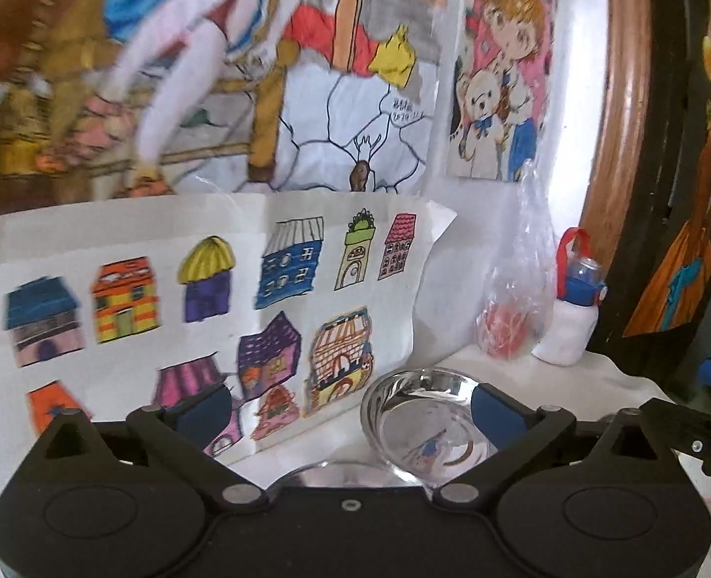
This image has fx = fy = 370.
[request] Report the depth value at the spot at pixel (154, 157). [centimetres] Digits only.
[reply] 16.7
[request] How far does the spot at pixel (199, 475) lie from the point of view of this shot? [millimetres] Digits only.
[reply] 62
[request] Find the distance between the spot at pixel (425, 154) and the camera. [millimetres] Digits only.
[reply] 313
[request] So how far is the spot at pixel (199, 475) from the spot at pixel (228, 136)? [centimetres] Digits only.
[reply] 18.4
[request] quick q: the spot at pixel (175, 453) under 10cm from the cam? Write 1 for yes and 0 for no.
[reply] 1
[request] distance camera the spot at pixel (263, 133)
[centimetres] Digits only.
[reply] 20.6
